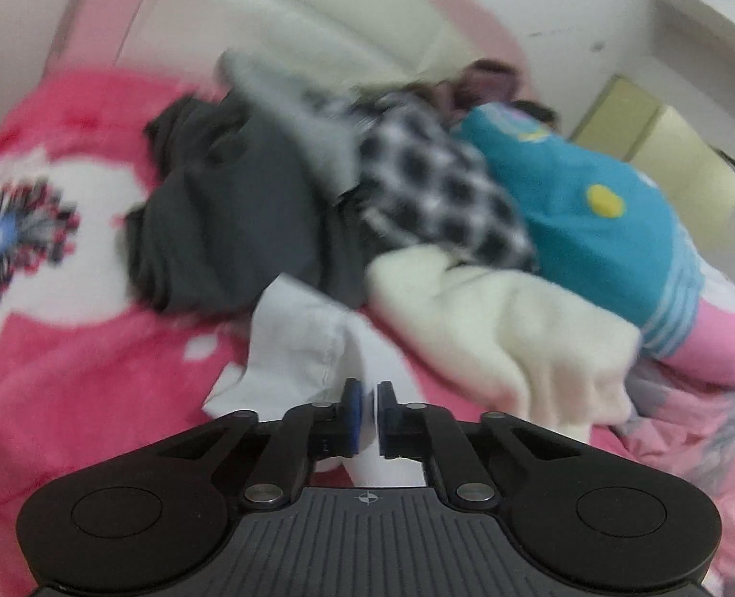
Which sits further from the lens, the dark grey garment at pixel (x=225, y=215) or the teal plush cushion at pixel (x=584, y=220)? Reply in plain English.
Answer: The more distant is the teal plush cushion.
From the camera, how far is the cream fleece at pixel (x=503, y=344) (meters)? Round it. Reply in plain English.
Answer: Maybe 0.30 m.
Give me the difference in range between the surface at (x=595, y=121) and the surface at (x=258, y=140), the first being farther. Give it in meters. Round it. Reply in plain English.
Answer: Around 1.37 m deeper.
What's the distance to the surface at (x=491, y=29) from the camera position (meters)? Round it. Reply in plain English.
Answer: I'd say 0.78 m.
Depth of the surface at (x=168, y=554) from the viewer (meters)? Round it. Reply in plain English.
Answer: 0.04 m, roughly.
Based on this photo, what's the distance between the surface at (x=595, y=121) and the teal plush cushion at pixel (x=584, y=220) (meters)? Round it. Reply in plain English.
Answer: Roughly 1.82 m in a straight line.
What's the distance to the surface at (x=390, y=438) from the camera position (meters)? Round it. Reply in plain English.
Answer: It's roughly 0.09 m from the lens.
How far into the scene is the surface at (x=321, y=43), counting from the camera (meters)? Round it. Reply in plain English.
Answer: 0.56 m or so.
